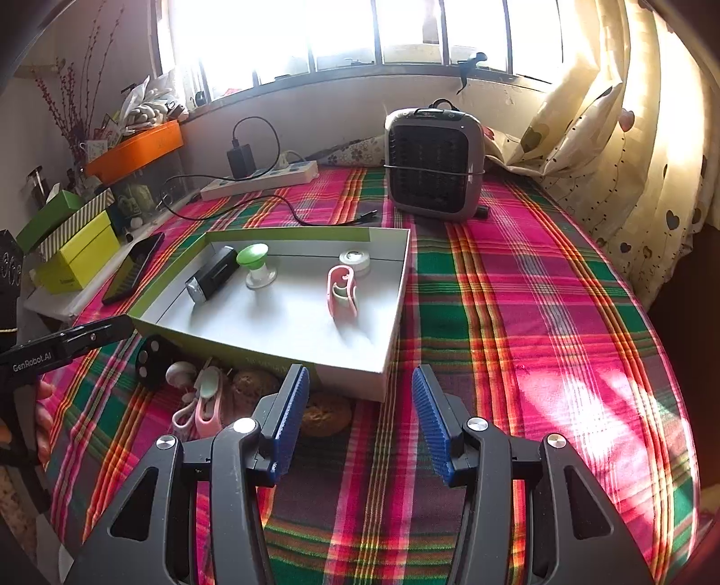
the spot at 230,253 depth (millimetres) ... 266
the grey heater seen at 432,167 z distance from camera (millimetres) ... 274
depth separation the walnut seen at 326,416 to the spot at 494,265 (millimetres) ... 110
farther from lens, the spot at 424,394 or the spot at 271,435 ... spot at 424,394
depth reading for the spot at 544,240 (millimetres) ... 273
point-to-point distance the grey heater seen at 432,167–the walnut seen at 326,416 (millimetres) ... 270
